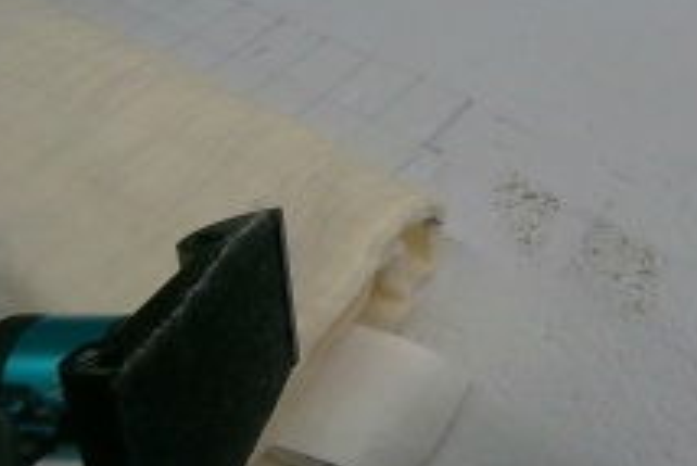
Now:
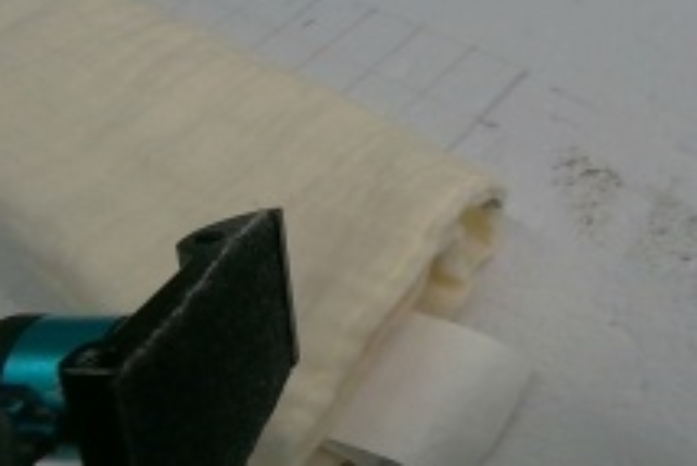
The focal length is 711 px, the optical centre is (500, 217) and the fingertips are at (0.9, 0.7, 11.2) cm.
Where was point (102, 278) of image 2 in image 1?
[53, 293]
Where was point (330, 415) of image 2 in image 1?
[277, 422]
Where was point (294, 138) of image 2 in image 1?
[242, 158]
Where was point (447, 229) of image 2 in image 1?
[389, 246]
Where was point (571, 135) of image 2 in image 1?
[512, 160]
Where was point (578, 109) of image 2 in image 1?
[519, 136]
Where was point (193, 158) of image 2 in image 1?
[143, 177]
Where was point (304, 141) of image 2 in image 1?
[252, 162]
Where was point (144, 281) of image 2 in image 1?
[96, 296]
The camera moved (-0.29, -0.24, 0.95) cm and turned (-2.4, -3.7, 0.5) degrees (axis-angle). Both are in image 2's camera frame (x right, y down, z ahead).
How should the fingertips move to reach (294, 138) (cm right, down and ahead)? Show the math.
Same point in image 1: (242, 158)
Lens distortion: small
Corrected for the turn = (242, 158) rotated by (2.4, 3.7, -0.5) degrees = (291, 131)
Disparity in y = 131 − 138 = -7 px, too small to triangulate
Estimated depth ≈ 16.6 cm
Right of the camera = (x − centre x) × depth / focal length = (294 − 500) × 16.6 / 711 = -4.8 cm
Down from the camera = (y − centre y) × depth / focal length = (138 − 217) × 16.6 / 711 = -1.8 cm
From the fingertips = (right, down, depth) − fingertips = (-4.8, -1.8, 16.6) − (0.9, 0.7, 11.2) = (-5.7, -2.5, 5.4) cm
Would the fingertips close on that exact spot? no
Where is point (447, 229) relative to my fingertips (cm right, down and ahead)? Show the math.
Same point in image 1: (389, 246)
Lens distortion: small
Corrected for the turn = (389, 246) rotated by (2.4, 3.7, -0.5) degrees = (436, 217)
Disparity in y = 217 − 229 = -12 px
Pixels from centre = 217 − 217 = 0 px
Depth = (focal length × move down − pixels from centre × move ahead) / disparity = (711 × (-0.24) − 0 × 0.95) / (-12) = (-170.64 − 0) / (-12) = -170.64 / (-12) = 14.2 cm
Right of the camera = (x − centre x) × depth / focal length = (447 − 500) × 14.2 / 711 = -1.1 cm
Down from the camera = (y − centre y) × depth / focal length = (229 − 217) × 14.2 / 711 = 0.2 cm
From the fingertips = (right, down, depth) − fingertips = (-1.1, 0.2, 14.2) − (0.9, 0.7, 11.2) = (-2.0, -0.5, 3.0) cm
Would the fingertips close on that exact spot? no
